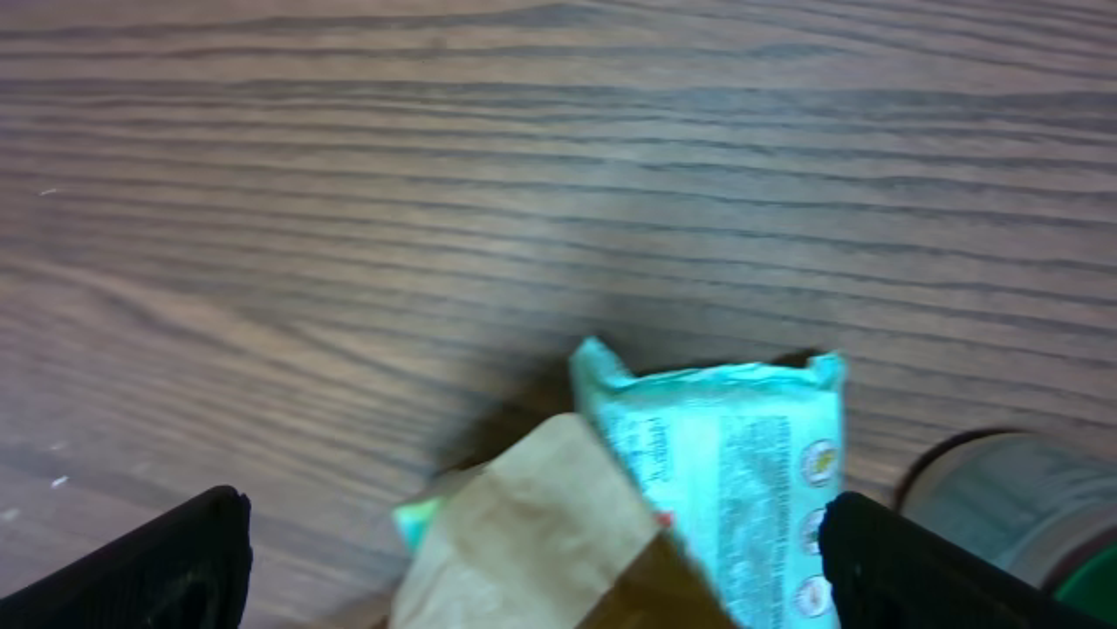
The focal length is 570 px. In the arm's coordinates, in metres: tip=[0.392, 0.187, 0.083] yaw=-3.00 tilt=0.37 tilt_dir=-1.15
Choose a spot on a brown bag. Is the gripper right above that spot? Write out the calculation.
Brown bag: at (522, 542)
Going straight down, the gripper lands at: (576, 428)
Offset right in the image ≈ -0.012 m
Offset up in the image ≈ -0.027 m
Image right, in the arm's axes = (cos(yaw), sin(yaw)) = (cos(-3.00), sin(-3.00)) = (-0.990, -0.141)
Image up, in the arm's axes = (-sin(yaw), cos(yaw)) = (0.141, -0.990)
Move = offset right · image right + offset up · image up = -0.012 · (-0.990, -0.141) + (-0.027) · (0.141, -0.990) = (0.008, 0.028) m
Target = tip + move = (0.392, 0.187) + (0.008, 0.028) = (0.400, 0.215) m
Distance to move = √(0.008² + 0.028²) = 0.029 m
Lined up (within 0.02 m)? 0.029 ≥ 0.02, so no
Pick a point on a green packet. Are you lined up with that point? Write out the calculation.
Green packet: at (719, 458)
Going straight down, the gripper lands at: (576, 428)
Offset right in the image ≈ 0.038 m
Offset up in the image ≈ -0.007 m
Image right, in the arm's axes = (cos(yaw), sin(yaw)) = (cos(-3.00), sin(-3.00)) = (-0.990, -0.141)
Image up, in the arm's axes = (-sin(yaw), cos(yaw)) = (0.141, -0.990)
Move = offset right · image right + offset up · image up = 0.038 · (-0.990, -0.141) + (-0.007) · (0.141, -0.990) = (-0.039, 0.002) m
Target = tip + move = (0.392, 0.187) + (-0.039, 0.002) = (0.353, 0.189) m
Distance to move = √((-0.039)² + 0.002²) = 0.039 m
Lined up (within 0.02 m)? 0.039 ≥ 0.02, so no
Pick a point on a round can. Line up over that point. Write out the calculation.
Round can: at (1011, 498)
Going straight down, the gripper lands at: (576, 428)
Offset right in the image ≈ 0.105 m
Offset up in the image ≈ -0.012 m
Image right, in the arm's axes = (cos(yaw), sin(yaw)) = (cos(-3.00), sin(-3.00)) = (-0.990, -0.141)
Image up, in the arm's axes = (-sin(yaw), cos(yaw)) = (0.141, -0.990)
Move = offset right · image right + offset up · image up = 0.105 · (-0.990, -0.141) + (-0.012) · (0.141, -0.990) = (-0.106, -0.003) m
Target = tip + move = (0.392, 0.187) + (-0.106, -0.003) = (0.286, 0.184) m
Distance to move = √((-0.106)² + (-0.003)²) = 0.106 m
Lined up already (within 0.02 m)? 0.106 ≥ 0.02, so no
